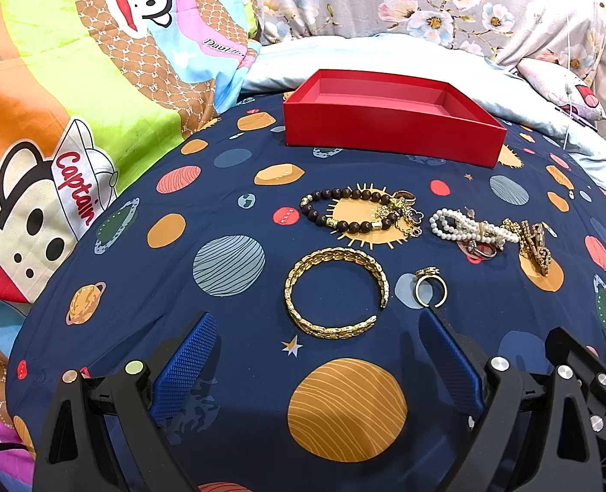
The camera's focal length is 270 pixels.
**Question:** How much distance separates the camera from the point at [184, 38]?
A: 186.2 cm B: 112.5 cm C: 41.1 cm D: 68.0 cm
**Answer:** C

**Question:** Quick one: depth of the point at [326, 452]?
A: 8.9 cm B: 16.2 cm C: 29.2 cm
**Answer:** A

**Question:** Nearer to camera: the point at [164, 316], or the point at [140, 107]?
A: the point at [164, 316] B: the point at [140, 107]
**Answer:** A

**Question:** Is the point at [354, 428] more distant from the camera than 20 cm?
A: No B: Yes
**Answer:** A

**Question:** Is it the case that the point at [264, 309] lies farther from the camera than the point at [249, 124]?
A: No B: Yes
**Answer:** A

